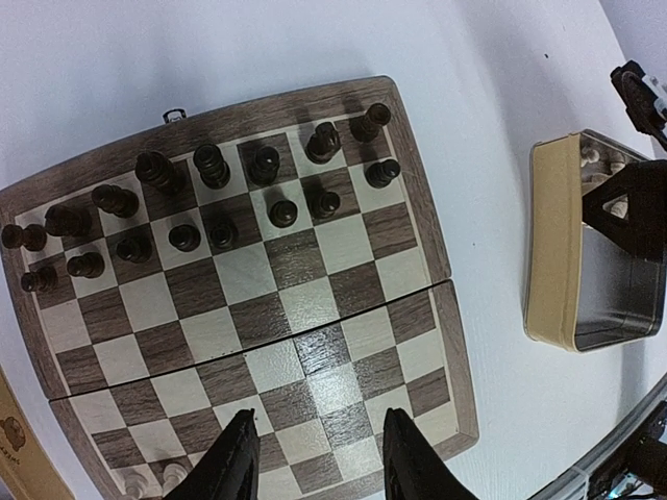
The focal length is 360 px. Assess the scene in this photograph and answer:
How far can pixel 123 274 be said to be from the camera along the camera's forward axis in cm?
18.6

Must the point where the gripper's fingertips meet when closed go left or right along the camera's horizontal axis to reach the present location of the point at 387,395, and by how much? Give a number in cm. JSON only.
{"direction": "right", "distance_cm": 4.2}

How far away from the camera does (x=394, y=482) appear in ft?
0.256

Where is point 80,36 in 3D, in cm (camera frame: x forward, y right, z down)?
(19.6, -18.7, -15.9)

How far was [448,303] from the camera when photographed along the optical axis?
227 millimetres

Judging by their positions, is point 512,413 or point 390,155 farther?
point 512,413

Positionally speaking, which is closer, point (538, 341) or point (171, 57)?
point (171, 57)

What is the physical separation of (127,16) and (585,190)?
1.406 ft

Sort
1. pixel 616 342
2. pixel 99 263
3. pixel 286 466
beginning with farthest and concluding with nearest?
pixel 616 342
pixel 286 466
pixel 99 263

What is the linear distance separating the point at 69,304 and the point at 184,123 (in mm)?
133

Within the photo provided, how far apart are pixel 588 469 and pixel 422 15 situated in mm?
547

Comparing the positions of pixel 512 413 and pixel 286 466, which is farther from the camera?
pixel 512 413

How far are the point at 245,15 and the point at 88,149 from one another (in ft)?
0.490

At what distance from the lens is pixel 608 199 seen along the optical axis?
8.34 inches

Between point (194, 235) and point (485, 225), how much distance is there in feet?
0.700

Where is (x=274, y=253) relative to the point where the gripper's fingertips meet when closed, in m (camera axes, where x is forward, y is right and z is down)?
(0.111, -0.028, -0.047)

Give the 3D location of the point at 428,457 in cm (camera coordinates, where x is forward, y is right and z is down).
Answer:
(6.7, 2.3, 4.7)

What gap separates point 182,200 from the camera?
0.635 feet

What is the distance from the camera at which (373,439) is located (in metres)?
0.218

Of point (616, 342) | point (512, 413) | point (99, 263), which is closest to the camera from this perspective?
point (99, 263)

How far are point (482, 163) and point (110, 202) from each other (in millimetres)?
260

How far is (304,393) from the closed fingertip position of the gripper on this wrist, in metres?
0.122

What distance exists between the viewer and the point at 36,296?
0.566ft

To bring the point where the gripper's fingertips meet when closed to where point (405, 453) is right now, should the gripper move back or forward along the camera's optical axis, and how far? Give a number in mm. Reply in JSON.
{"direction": "back", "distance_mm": 24}

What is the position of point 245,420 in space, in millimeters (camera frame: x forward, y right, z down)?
(84, -21, 47)

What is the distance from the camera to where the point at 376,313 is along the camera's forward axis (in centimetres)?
21.7

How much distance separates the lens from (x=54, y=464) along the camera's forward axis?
19.0 centimetres
